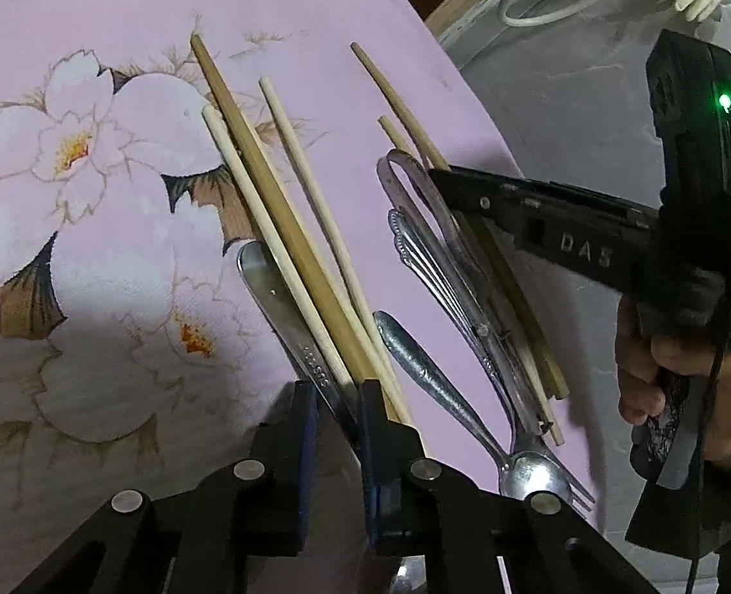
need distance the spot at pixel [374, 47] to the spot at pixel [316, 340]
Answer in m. 0.198
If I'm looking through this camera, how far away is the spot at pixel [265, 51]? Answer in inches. 6.4
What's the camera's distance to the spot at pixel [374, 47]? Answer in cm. 21.9
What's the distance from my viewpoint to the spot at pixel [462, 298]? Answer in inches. 7.0
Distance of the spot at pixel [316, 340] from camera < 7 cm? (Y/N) N
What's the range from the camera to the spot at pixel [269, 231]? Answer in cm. 13.1
